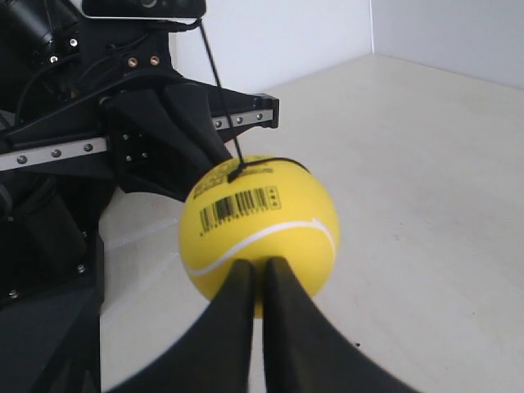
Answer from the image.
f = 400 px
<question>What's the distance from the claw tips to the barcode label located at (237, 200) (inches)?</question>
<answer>1.1 inches</answer>
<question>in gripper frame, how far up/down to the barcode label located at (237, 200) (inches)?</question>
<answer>1.0 inches up</answer>
